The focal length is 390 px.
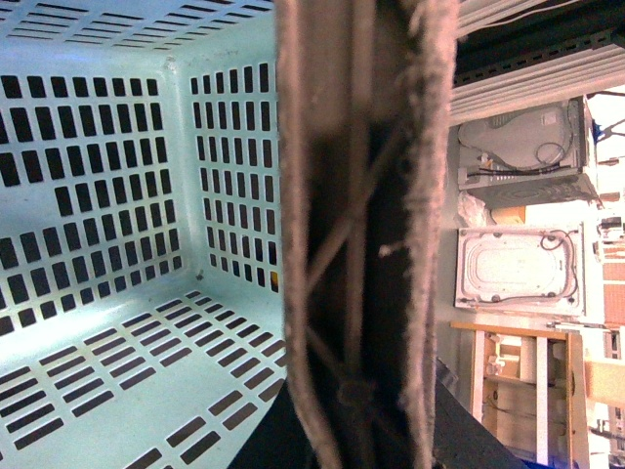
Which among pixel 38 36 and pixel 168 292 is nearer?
pixel 38 36

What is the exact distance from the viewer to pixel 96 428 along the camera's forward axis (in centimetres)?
22.7

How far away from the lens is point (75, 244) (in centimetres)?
28.6

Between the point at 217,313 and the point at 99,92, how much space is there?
0.19m

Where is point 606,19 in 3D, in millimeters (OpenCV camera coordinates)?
(466, -347, 612)

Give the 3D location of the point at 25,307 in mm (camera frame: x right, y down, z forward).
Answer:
(-203, 49, 275)

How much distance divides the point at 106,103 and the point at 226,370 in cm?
21.0

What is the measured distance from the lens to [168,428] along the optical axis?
231 mm

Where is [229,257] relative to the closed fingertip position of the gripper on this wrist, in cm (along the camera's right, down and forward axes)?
(-8.2, -0.5, 24.5)

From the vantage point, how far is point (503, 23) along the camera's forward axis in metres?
0.69

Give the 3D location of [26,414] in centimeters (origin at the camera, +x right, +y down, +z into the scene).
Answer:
(-17.5, 10.8, 23.7)

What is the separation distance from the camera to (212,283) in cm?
36.2

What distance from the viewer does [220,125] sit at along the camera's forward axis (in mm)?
302

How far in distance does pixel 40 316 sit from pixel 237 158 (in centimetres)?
18.5

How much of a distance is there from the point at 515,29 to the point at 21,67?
29.62 inches

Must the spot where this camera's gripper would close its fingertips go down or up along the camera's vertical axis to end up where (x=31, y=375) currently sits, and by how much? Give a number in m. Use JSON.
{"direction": "down", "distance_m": 0.074}

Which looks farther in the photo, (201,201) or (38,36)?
(201,201)

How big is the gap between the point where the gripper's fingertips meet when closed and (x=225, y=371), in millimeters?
199

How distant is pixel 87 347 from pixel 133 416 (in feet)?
0.29

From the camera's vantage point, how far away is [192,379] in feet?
0.87

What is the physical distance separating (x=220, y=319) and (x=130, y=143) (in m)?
0.16

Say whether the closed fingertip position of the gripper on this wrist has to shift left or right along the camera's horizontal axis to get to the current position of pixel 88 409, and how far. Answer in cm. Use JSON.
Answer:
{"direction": "left", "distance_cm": 14.7}

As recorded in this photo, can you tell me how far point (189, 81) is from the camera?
30.5 centimetres

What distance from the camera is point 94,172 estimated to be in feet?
0.93
